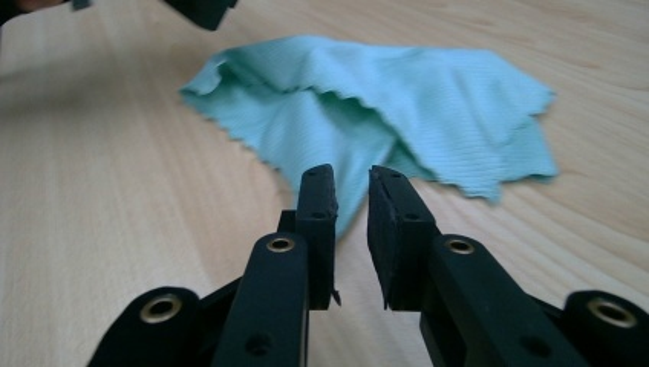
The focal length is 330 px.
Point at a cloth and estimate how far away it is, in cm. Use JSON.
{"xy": [424, 110], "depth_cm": 20.1}
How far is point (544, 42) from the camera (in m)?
0.25
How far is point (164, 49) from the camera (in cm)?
28.3
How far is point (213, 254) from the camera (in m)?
0.15
